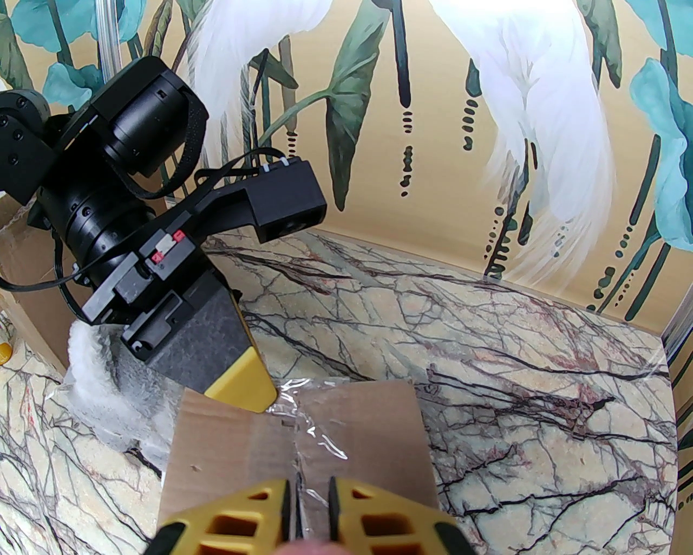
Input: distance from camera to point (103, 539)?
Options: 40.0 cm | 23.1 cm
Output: 23.1 cm
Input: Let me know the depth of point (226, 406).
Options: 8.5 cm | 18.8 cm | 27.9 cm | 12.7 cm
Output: 18.8 cm
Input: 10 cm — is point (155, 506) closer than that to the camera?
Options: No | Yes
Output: No
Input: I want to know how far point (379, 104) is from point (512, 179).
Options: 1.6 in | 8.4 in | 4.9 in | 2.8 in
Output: 8.4 in
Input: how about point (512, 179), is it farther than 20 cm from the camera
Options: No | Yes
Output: Yes
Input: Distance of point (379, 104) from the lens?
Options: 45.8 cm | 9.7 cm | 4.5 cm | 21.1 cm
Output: 45.8 cm
